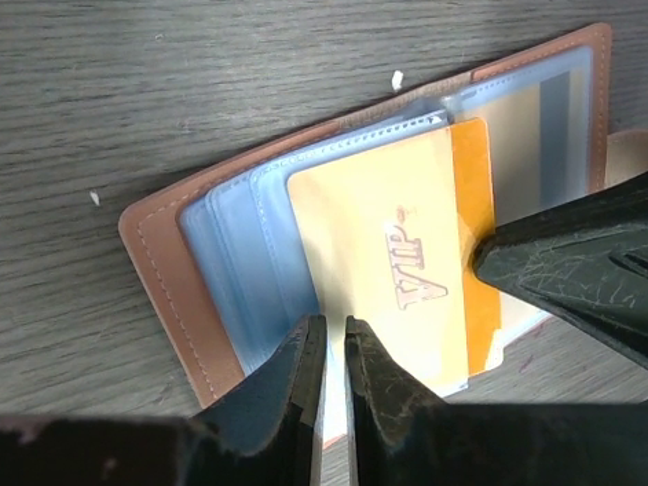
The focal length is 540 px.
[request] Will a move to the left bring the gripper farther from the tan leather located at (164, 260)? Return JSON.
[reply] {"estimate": false}
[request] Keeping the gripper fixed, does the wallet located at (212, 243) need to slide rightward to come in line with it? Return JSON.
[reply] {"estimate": true}
